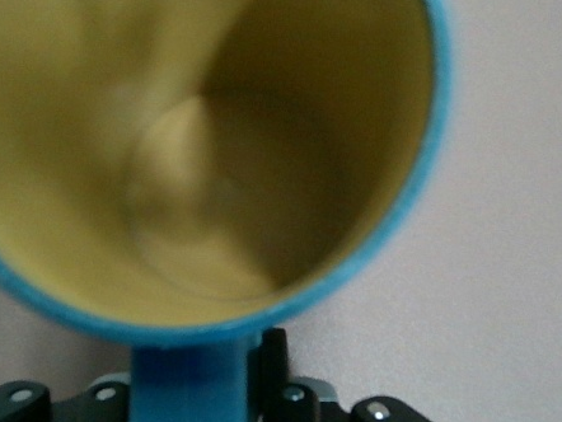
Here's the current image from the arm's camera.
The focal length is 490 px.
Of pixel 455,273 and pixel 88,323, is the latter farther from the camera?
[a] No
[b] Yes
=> a
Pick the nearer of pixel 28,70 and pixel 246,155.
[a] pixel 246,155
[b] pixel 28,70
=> b
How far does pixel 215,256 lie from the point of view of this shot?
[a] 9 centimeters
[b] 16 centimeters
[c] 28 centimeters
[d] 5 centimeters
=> b
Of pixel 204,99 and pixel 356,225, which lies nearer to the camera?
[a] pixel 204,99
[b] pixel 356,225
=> b
